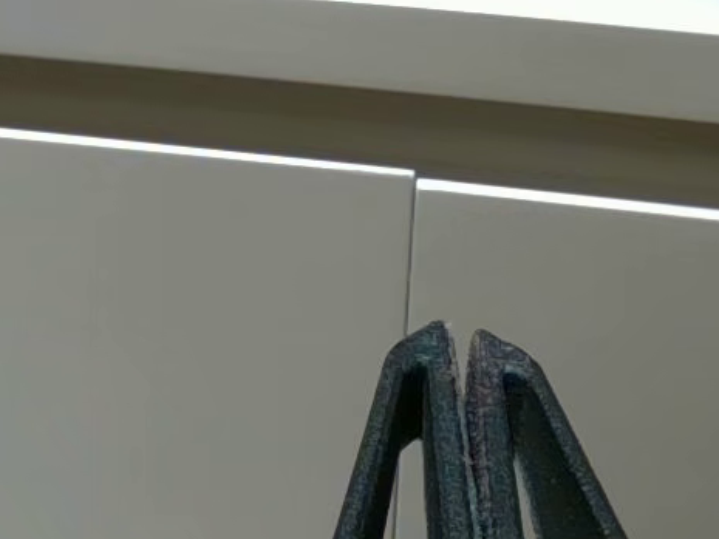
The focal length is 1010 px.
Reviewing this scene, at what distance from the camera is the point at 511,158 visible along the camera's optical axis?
0.913 ft

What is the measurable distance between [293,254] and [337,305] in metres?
0.022

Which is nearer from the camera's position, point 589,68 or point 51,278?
point 589,68

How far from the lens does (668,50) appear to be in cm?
25.3

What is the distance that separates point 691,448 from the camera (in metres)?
0.315

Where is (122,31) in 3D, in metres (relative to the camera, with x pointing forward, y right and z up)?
(0.267, -0.061, 0.060)

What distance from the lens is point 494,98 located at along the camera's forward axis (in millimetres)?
264

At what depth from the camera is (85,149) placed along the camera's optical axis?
11.35 inches

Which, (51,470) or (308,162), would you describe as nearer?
(308,162)

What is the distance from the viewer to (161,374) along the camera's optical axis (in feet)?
1.084

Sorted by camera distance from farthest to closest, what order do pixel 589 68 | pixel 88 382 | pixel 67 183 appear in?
1. pixel 88 382
2. pixel 67 183
3. pixel 589 68

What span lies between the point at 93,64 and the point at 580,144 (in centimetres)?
13.4

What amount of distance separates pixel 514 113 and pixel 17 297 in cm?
16.4

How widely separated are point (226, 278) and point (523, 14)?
0.115 metres

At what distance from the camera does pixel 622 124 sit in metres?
0.272

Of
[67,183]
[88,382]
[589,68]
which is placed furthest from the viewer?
[88,382]

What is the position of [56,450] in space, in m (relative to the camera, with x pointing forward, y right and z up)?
(0.358, -0.109, -0.065)

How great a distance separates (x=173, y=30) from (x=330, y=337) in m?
0.102

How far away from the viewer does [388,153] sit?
28.1 centimetres

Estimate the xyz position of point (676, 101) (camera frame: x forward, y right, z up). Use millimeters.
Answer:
(258, 80, 42)

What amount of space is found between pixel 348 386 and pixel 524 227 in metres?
0.080

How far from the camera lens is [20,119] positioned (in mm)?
290

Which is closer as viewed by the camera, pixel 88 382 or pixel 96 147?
pixel 96 147
